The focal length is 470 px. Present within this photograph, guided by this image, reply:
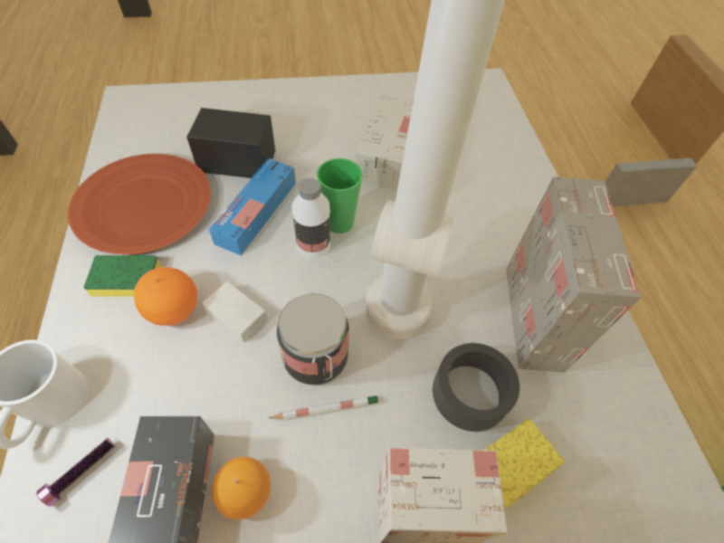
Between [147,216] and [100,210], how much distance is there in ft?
0.260

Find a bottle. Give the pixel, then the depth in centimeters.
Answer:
(311,220), 66.4 centimeters

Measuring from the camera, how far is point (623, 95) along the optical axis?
2.476 m

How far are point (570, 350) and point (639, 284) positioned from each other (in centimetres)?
143.9

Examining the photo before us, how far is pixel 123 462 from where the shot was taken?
22.00 inches

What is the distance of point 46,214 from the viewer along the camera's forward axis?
6.116 ft

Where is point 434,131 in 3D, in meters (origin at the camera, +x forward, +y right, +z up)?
(0.421, 0.065, 0.125)

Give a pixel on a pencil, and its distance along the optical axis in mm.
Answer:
[326,407], 597 mm

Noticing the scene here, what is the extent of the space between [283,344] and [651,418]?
0.485 meters

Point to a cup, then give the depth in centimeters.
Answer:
(340, 198), 68.9 centimeters

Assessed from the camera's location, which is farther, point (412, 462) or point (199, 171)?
point (199, 171)

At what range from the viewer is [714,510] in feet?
1.823

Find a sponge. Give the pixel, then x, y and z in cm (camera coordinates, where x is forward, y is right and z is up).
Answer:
(524, 461), at (54.7, 18.8, -22.0)

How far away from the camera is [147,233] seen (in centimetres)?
74.8

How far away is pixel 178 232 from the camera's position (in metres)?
0.738

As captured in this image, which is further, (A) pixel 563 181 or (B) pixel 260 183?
(B) pixel 260 183

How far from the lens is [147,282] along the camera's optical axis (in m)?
0.616

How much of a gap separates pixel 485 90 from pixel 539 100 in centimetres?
163.7

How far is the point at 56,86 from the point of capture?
7.621ft

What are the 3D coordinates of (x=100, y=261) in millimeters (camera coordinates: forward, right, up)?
(688, -382, 14)

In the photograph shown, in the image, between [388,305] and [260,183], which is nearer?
[388,305]
